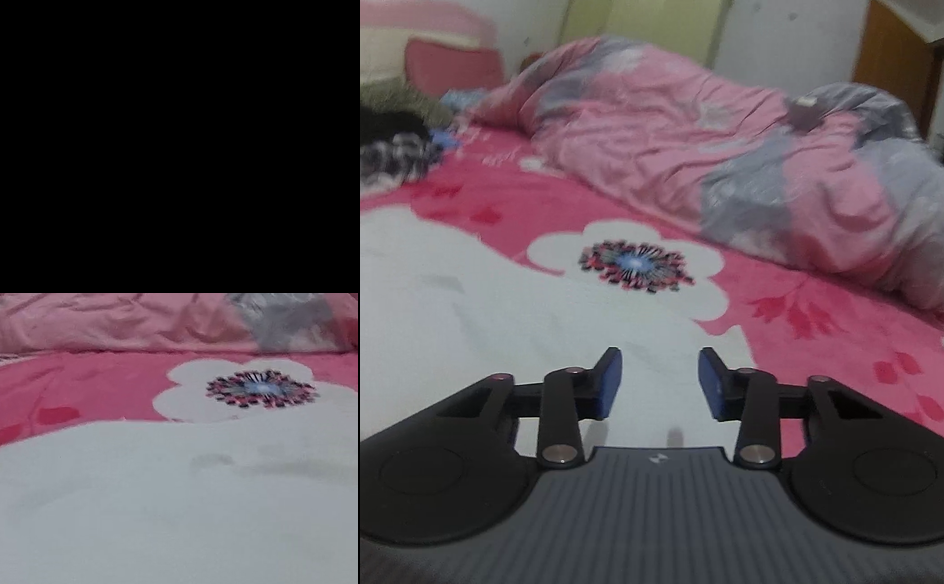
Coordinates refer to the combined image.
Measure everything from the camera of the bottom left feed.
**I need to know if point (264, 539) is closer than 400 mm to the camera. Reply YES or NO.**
YES

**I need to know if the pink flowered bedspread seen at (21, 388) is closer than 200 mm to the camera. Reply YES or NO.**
NO

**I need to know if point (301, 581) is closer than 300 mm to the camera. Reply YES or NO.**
YES

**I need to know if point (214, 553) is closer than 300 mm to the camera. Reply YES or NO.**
YES

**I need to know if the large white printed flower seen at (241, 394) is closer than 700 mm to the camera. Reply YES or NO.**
YES

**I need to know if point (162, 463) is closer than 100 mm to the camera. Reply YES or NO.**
NO

